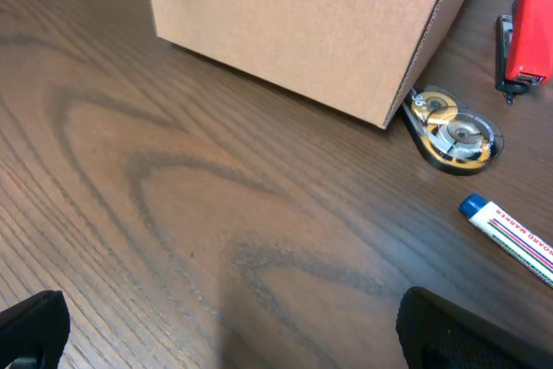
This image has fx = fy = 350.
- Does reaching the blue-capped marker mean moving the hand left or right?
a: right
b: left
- a
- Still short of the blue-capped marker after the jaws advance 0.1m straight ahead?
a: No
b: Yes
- a
